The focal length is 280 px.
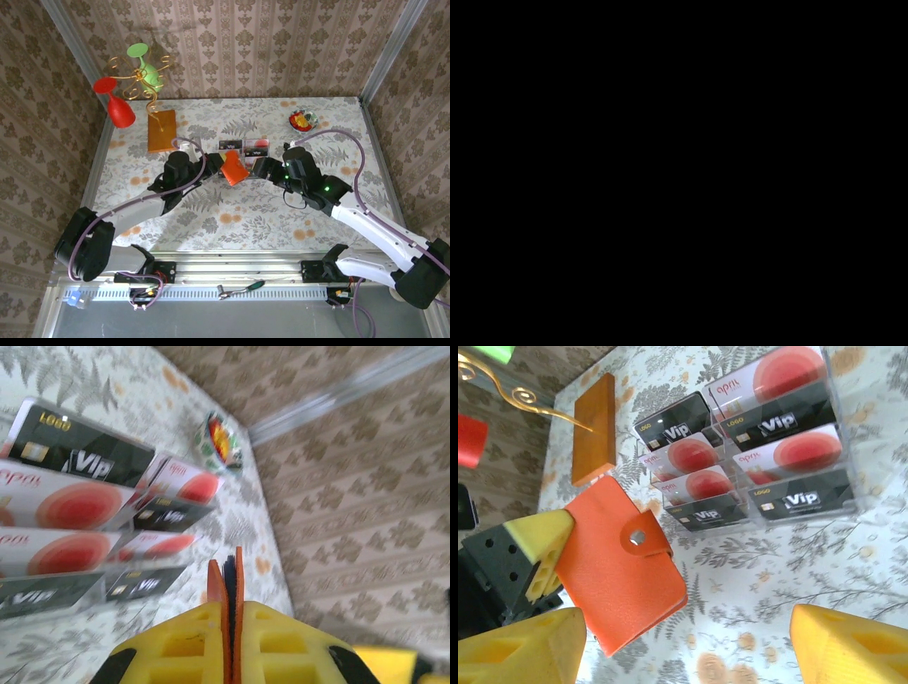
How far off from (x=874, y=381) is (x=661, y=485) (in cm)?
23.5

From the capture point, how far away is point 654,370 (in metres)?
0.486

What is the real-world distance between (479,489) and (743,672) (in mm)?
699

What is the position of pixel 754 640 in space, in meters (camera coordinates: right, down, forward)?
(0.073, 0.130, 0.284)

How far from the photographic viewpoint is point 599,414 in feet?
1.777

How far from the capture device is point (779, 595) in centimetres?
27.8

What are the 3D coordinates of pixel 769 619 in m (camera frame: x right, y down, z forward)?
(0.087, 0.106, 0.278)

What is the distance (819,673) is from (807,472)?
0.214 metres

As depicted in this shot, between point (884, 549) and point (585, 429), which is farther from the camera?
point (585, 429)

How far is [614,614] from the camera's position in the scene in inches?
6.85

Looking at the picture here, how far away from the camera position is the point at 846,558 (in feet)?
0.809

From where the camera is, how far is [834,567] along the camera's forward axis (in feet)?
0.826

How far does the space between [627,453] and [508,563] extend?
1.126ft

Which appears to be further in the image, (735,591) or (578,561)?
(735,591)

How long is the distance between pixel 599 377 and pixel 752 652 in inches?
24.15

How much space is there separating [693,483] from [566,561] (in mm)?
155

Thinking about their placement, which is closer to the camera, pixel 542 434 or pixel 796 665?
pixel 796 665

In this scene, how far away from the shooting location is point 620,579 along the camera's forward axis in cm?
17.7

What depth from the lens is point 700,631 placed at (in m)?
0.325

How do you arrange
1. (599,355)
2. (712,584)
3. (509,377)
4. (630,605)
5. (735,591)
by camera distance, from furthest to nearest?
(509,377)
(599,355)
(712,584)
(735,591)
(630,605)

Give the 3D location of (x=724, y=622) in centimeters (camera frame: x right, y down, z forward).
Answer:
(4.7, 12.0, 30.9)

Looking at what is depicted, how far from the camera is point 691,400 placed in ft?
0.830

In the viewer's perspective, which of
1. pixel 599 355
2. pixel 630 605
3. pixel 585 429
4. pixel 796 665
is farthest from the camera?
pixel 599 355
